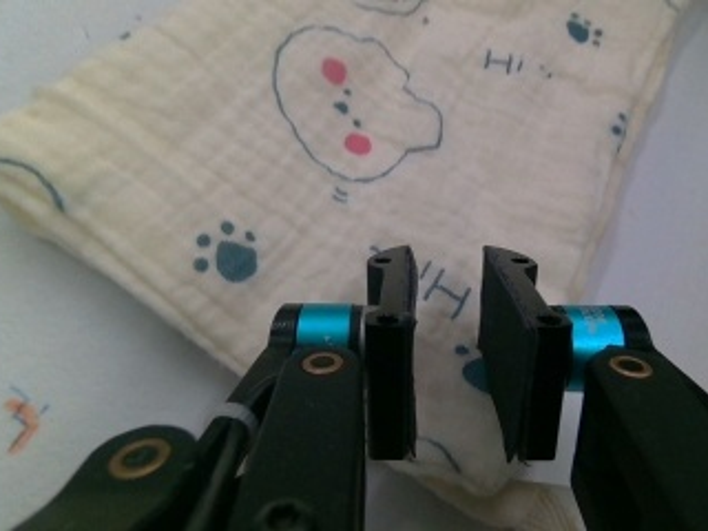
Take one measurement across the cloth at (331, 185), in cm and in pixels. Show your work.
Real size ≈ 14.0 cm
Endpoints: (37, 99), (589, 261)
Size in the image = √((589 - 37)² + (261 - 99)²) = 575 px
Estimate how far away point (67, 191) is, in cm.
8.9
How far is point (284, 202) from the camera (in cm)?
11.1
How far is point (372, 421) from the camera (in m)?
0.076
